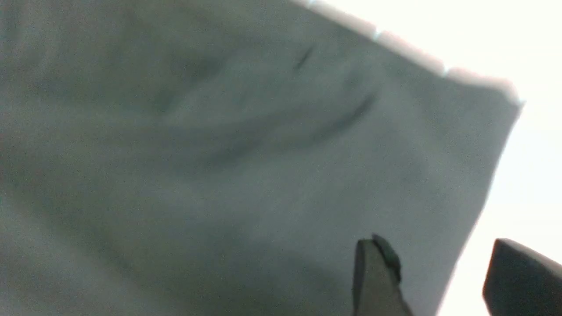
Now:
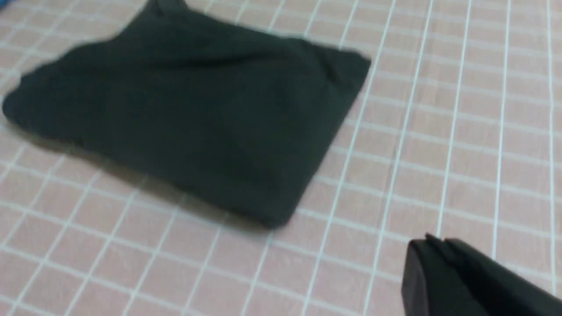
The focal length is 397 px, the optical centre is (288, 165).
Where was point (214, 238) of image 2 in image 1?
out of view
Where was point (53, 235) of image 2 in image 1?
out of view
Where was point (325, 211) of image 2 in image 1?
out of view
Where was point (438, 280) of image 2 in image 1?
on the gripper
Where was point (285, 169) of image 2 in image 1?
out of view
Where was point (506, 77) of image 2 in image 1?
out of view
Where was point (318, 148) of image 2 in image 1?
out of view
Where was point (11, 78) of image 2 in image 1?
out of view
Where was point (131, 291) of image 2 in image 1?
out of view
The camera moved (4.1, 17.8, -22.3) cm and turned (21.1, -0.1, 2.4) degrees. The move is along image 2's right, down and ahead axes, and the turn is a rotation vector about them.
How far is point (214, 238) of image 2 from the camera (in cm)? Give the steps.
In image 1: out of view, so can't triangulate
Depth by eye ≈ 35.3 cm
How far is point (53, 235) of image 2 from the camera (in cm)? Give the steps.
In image 1: out of view, so can't triangulate
Depth by eye ≈ 36.8 cm
